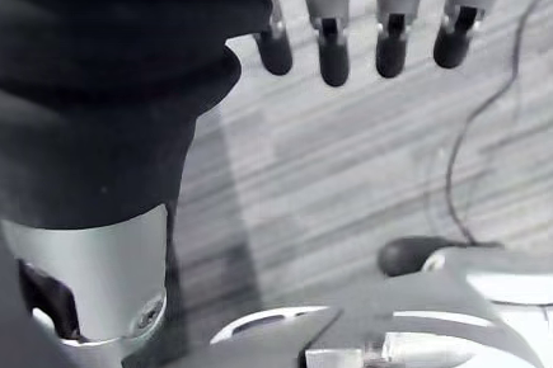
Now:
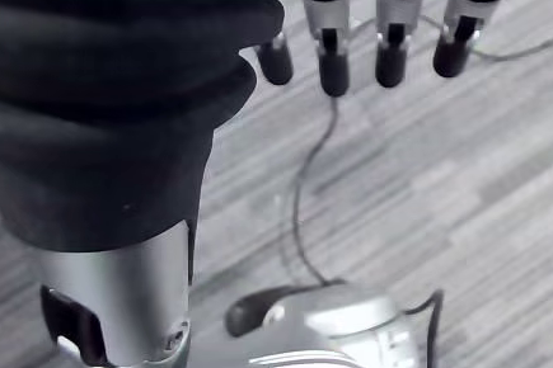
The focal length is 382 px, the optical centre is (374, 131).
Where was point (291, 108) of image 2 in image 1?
[466, 61]
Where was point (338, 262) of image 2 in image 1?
[498, 226]
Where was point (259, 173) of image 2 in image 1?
[427, 123]
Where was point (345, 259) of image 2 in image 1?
[506, 225]
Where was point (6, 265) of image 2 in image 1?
[205, 170]
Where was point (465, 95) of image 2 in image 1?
out of view
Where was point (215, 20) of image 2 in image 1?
on the gripper
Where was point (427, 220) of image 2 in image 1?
out of view
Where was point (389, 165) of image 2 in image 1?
out of view
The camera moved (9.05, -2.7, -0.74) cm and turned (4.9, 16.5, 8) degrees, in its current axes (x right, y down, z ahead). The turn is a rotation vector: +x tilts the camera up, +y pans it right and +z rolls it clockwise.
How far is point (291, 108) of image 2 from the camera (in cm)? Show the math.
Same point in image 1: (466, 61)
Lens distortion: small
With the camera's turn undone = (466, 61) rotated by (-4.9, -16.5, -8) degrees = (346, 92)
Shift in x = 346 - 291 = 55 px
Pixels from centre = 346 - 374 = -28 px
Depth = (focal length · move right - pixels from centre · move ahead) / shift = (382 · 9.05 - (-28) · (-0.74)) / 55 = (3457.1 - 20.72) / 55 = 3436.38 / 55 = 62.5 cm
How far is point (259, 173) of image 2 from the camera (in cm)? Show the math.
Same point in image 1: (427, 123)
Lens distortion: small
With the camera's turn undone = (427, 123) rotated by (-4.9, -16.5, -8) degrees = (317, 156)
Shift in x = 317 - 259 = 58 px
Pixels from centre = 317 - 374 = -57 px
Depth = (focal length · move right - pixels from centre · move ahead) / shift = (382 · 9.05 - (-57) · (-0.74)) / 58 = (3457.1 - 42.18) / 58 = 3414.92 / 58 = 58.9 cm
